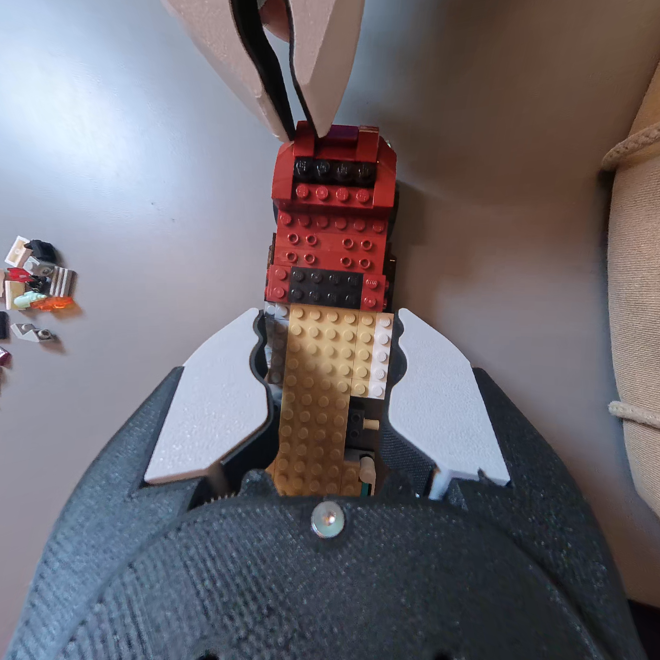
### is pixel (481, 428) closer than 14 centimeters to the camera
1) Yes 2) No
1

### Identify whichever of pixel (87, 363) and pixel (216, 433) lies farther from the camera.
1) pixel (216, 433) 2) pixel (87, 363)
2

### Camera-to-pixel (371, 8) range?
1) 7.6 centimeters 2) 26.1 centimeters 3) 14.1 centimeters
3

### Please verify whether the lens is less than 21 centimeters from pixel (599, 416).
1) Yes 2) No
1

### What depth does the camera see pixel (546, 562) at?
1) 23.2 centimeters 2) 10.6 centimeters 3) 2.2 centimeters 4) 4.8 centimeters
4

### Find the distance between pixel (31, 135) and the camera.
1) 7.3 centimeters 2) 15.5 centimeters
2

